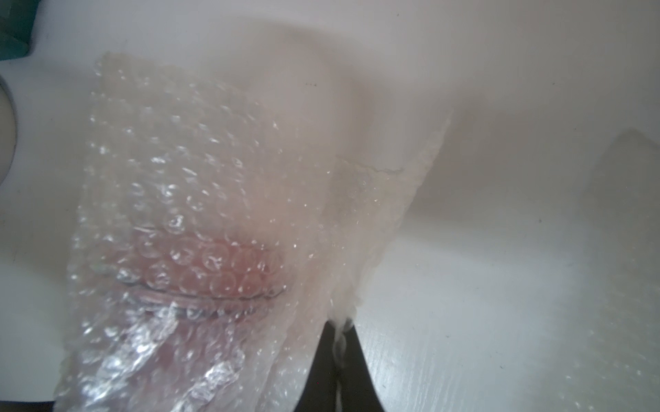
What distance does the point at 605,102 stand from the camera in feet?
0.514

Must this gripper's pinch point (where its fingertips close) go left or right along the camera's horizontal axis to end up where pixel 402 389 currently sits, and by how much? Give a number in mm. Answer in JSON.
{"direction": "right", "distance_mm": 48}

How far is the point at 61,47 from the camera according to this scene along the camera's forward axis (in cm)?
20.0

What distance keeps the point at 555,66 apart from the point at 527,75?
0.062 feet

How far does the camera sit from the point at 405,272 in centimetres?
16.6

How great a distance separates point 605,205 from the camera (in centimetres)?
15.5

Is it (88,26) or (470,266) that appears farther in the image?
(88,26)

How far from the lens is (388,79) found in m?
0.170

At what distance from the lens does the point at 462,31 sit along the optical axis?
0.549 feet

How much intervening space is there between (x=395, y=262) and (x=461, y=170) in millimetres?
77

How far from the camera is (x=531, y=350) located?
0.156m

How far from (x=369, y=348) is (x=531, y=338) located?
0.359ft

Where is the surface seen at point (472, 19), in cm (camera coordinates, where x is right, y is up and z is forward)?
(10.1, 12.4, 16.7)

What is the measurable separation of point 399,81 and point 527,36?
3.67 inches

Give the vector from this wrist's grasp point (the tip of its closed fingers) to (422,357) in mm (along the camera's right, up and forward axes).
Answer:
(62, -52, 69)

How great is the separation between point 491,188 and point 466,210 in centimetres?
2.2

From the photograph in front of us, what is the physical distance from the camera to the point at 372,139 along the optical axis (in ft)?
0.555

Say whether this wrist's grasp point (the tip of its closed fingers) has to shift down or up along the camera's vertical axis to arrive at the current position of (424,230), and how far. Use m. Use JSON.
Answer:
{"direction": "up", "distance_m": 0.032}

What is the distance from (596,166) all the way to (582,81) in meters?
0.055

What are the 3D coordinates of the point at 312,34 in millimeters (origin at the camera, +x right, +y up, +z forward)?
(-16, 120, 178)

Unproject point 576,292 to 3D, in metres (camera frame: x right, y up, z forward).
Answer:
(0.162, -0.056, 0.154)

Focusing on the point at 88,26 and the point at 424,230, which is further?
the point at 88,26

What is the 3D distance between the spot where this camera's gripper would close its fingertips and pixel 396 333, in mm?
92

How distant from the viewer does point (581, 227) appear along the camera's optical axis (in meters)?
0.156
